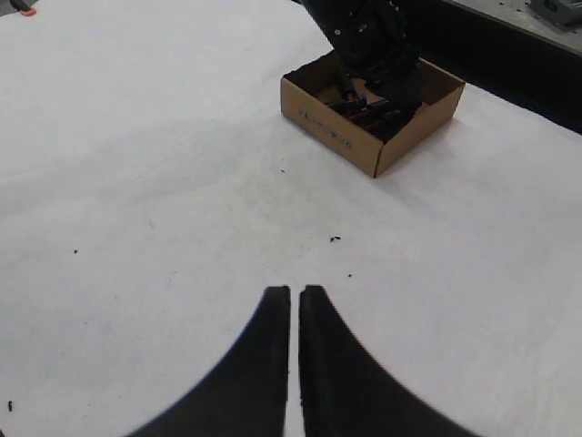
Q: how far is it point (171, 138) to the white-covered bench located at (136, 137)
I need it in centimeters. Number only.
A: 4.0
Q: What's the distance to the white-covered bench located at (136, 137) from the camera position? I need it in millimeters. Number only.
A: 515
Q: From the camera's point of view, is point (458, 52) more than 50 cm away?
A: Yes
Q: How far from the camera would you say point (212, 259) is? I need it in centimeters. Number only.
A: 41.3
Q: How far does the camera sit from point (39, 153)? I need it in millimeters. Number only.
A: 497
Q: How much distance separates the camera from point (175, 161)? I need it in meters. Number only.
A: 0.492
